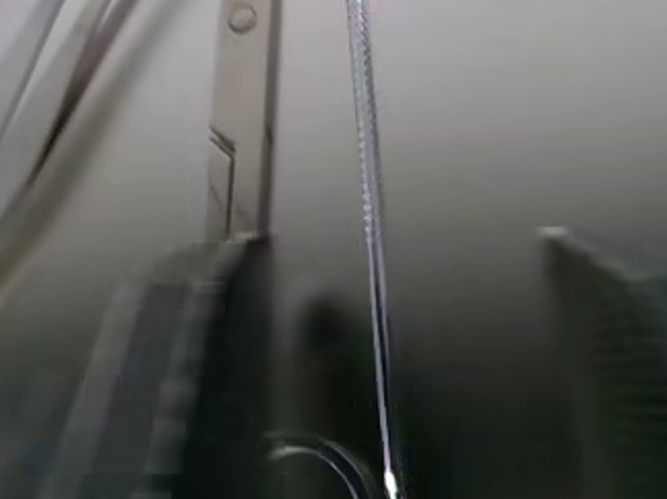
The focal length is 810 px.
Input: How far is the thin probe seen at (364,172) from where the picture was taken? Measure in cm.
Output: ~11.8 cm
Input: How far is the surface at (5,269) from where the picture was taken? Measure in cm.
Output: ~12.7 cm
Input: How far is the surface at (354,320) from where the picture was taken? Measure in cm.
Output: ~11.1 cm
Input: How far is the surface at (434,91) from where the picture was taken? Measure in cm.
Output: ~11.9 cm
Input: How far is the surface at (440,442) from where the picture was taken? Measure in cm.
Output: ~10.3 cm
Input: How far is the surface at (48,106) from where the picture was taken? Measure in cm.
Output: ~13.4 cm
